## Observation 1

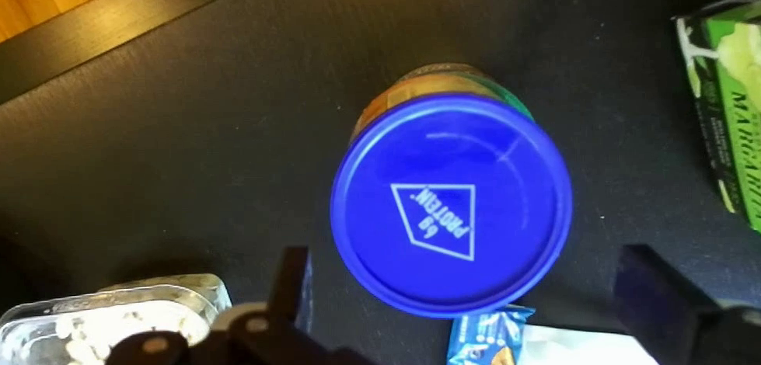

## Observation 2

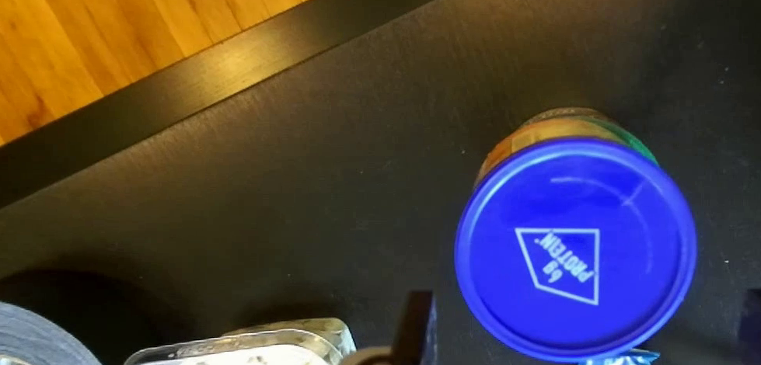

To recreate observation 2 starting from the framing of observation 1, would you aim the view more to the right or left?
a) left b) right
a
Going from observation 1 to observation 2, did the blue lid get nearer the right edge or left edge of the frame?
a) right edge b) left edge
a
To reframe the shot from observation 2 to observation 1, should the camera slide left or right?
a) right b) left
a
